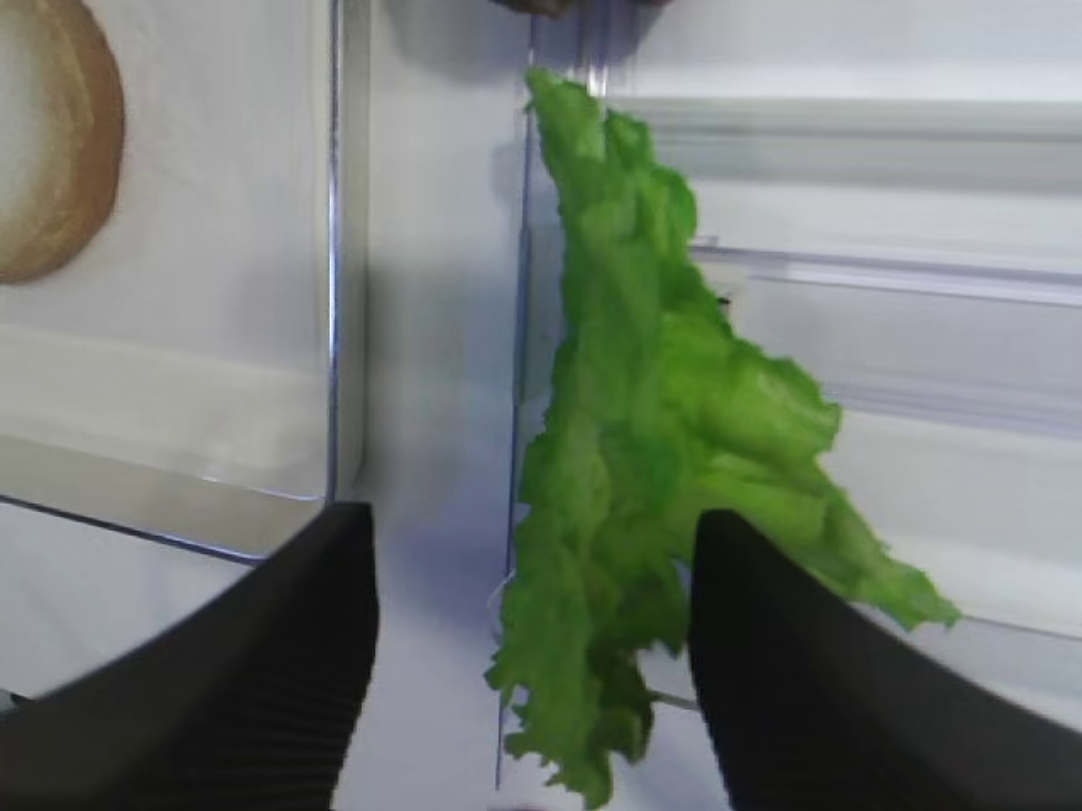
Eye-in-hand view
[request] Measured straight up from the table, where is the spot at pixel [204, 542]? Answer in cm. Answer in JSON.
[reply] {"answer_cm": 1.7}
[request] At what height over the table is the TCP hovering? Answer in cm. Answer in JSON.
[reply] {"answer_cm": 8.8}
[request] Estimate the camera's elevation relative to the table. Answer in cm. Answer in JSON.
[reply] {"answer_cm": 19.5}
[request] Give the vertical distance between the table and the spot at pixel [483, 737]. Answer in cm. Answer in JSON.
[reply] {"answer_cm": 0.0}
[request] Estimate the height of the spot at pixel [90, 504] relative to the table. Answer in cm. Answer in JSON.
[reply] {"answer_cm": 1.6}
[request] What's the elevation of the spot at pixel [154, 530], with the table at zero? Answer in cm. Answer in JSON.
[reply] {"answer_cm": 1.8}
